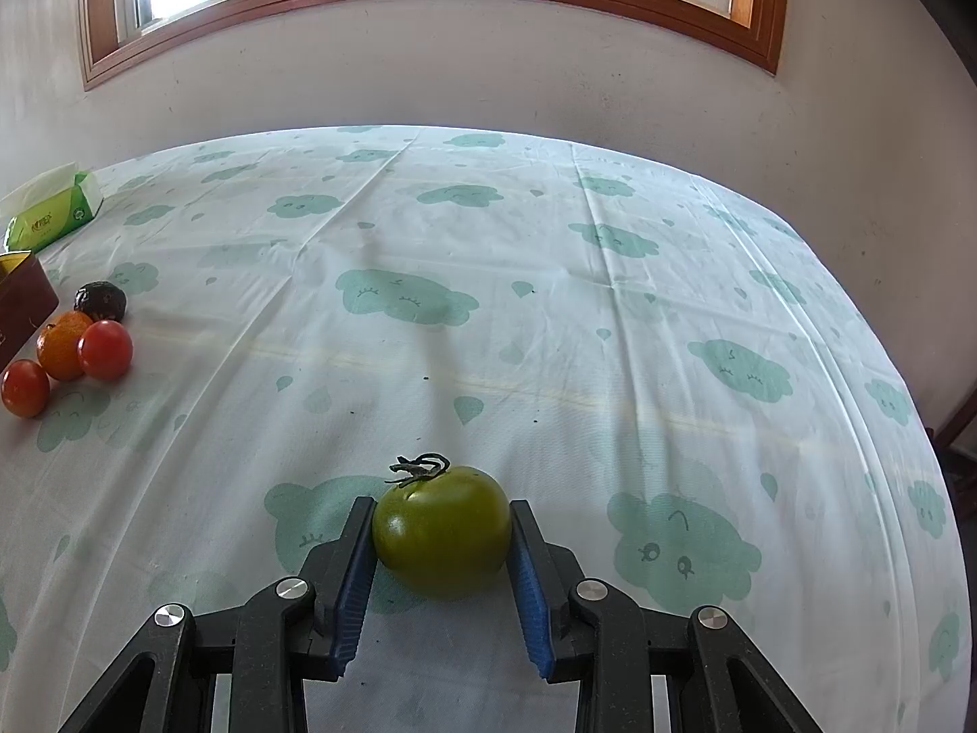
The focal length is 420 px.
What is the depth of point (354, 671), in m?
0.098
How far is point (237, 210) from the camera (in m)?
0.286
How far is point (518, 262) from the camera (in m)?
0.228
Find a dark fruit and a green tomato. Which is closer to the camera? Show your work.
Dark fruit: at (101, 299), depth ≈ 17.4 cm
Green tomato: at (443, 531), depth ≈ 9.6 cm
Depths: 9.6 < 17.4
Closer to the camera: green tomato
